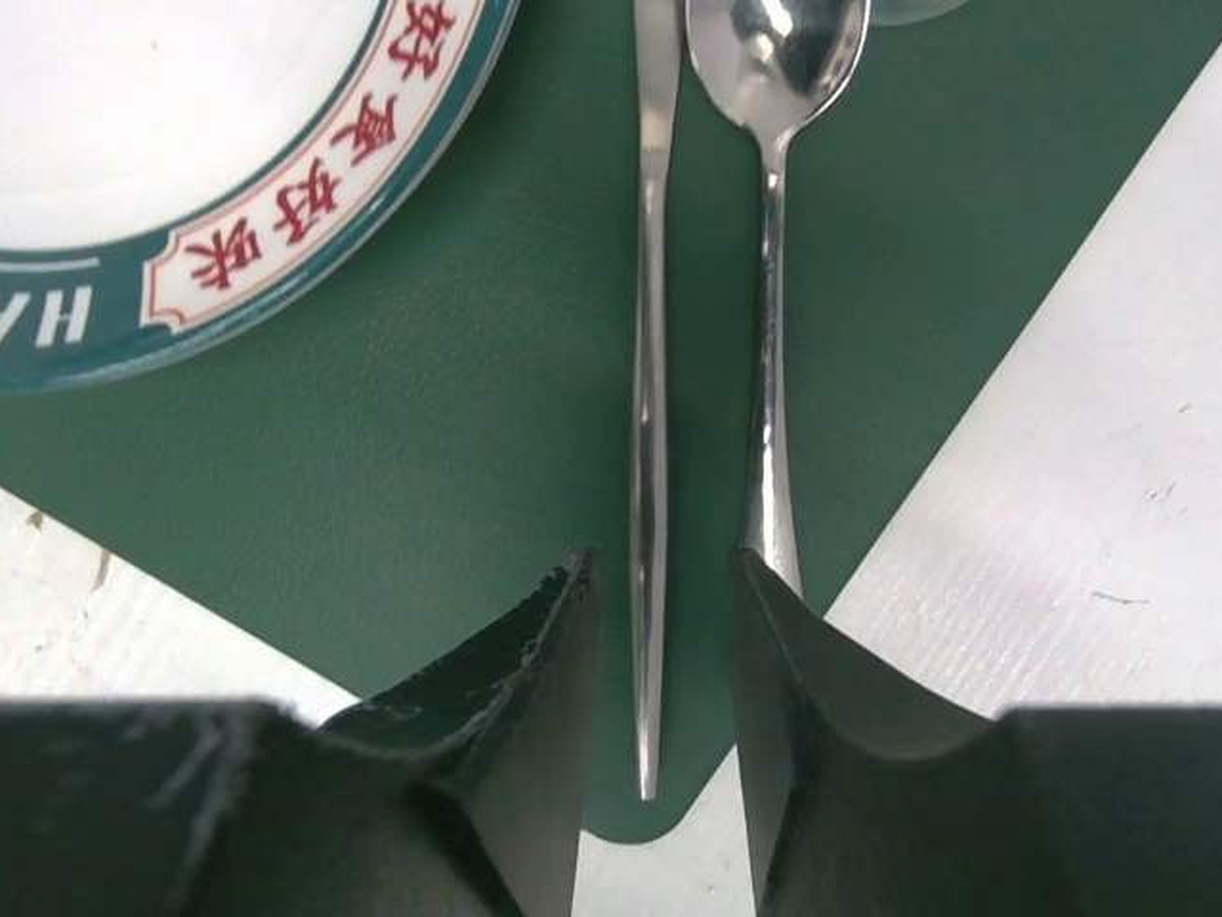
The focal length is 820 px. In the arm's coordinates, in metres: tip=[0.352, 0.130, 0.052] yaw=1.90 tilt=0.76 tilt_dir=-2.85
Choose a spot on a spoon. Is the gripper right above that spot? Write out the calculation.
Spoon: at (770, 383)
Where the gripper would land: (649, 519)
Gap right in the picture ≈ 0.027 m
Gap up in the picture ≈ 0.030 m
Picture right, in the arm's axes = (cos(yaw), sin(yaw)) = (cos(1.90), sin(1.90)) = (-0.323, 0.946)
Picture up, in the arm's axes = (-sin(yaw), cos(yaw)) = (-0.946, -0.323)
Move = gap right * picture right + gap up * picture up = 0.027 * (-0.323, 0.946) + 0.030 * (-0.946, -0.323) = (-0.037, 0.016) m
New position = tip + move = (0.352, 0.130) + (-0.037, 0.016) = (0.315, 0.146) m
Distance to move = sqrt((-0.037)^2 + 0.016^2) = 0.040 m
Lined up (within 0.02 m)? 0.040 >= 0.02, so no
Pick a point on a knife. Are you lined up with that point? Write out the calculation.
Knife: at (650, 383)
Where the gripper would land: (649, 519)
Gap right in the picture ≈ 0.001 m
Gap up in the picture ≈ 0.029 m
Picture right, in the arm's axes = (cos(yaw), sin(yaw)) = (cos(1.90), sin(1.90)) = (-0.323, 0.946)
Picture up, in the arm's axes = (-sin(yaw), cos(yaw)) = (-0.946, -0.323)
Move = gap right * picture right + gap up * picture up = 0.001 * (-0.323, 0.946) + 0.029 * (-0.946, -0.323) = (-0.028, -0.008) m
New position = tip + move = (0.352, 0.130) + (-0.028, -0.008) = (0.324, 0.122) m
Distance to move = sqrt((-0.028)^2 + (-0.008)^2) = 0.029 m
Lined up (within 0.02 m)? 0.029 >= 0.02, so no
